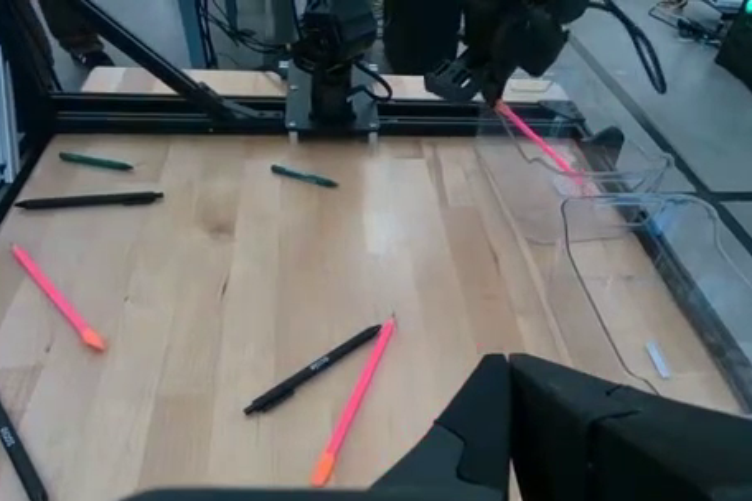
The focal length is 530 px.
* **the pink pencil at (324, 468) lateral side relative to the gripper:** left
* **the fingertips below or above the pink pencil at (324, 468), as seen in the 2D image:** above
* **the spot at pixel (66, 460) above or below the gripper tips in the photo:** below
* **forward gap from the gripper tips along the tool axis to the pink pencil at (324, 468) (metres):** 0.24
